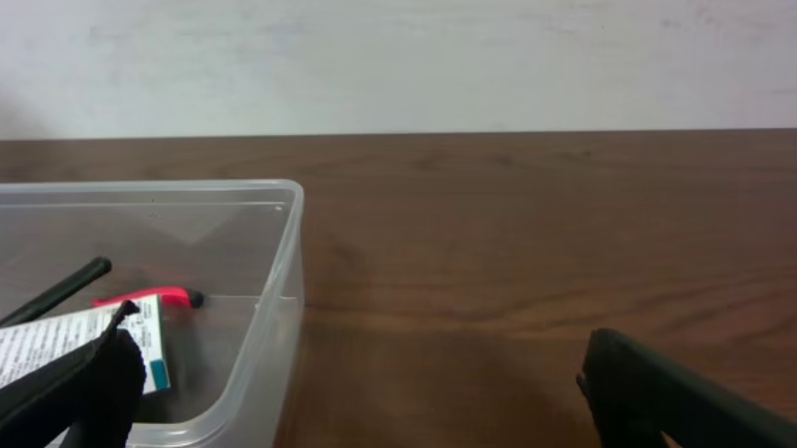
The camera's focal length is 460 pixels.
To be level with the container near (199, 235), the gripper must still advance 22 centimeters.
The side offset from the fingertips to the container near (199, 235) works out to 12 centimeters left.
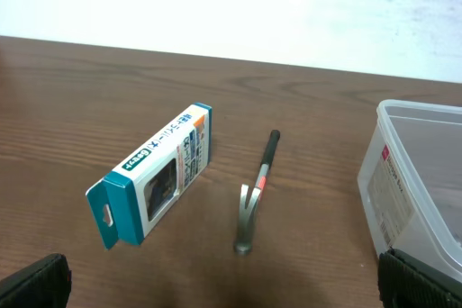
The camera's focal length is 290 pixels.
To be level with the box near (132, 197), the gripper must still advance 12 centimeters.
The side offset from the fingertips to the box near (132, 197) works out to 8 centimeters left.
